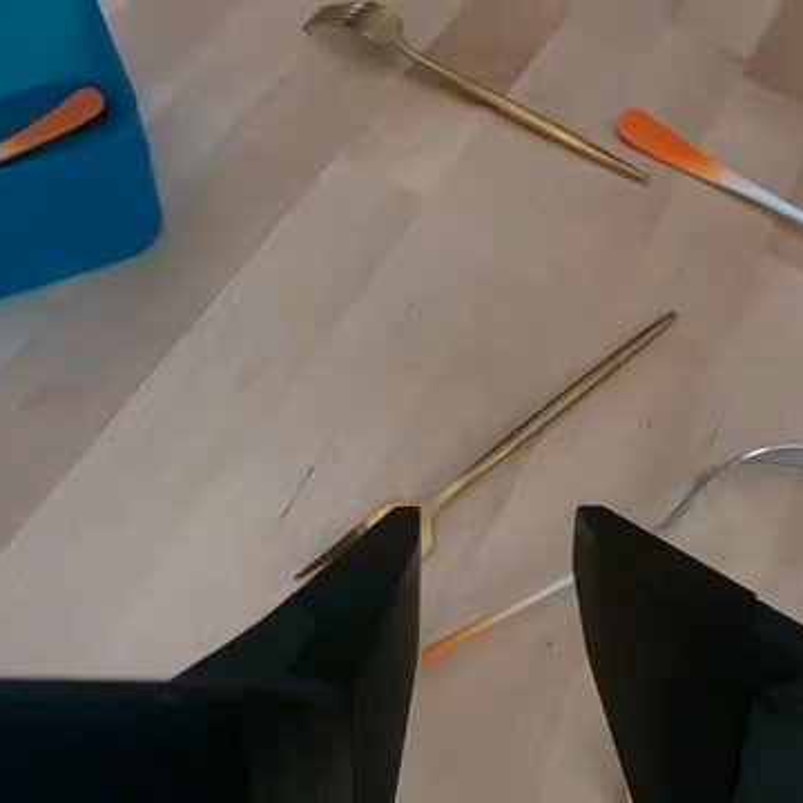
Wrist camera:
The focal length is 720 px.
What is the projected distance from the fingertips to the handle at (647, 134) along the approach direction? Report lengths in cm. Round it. About 27 cm.
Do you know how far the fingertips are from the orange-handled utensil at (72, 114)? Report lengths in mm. About 306 mm.
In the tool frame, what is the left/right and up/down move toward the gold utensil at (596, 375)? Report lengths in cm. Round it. 6 cm to the right, 3 cm down.
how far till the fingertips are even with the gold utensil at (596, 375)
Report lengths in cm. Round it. About 17 cm.
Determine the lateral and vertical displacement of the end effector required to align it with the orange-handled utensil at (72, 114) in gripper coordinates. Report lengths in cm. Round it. 17 cm to the left, 7 cm up.
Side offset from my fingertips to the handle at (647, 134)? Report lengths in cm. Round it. 9 cm to the right.
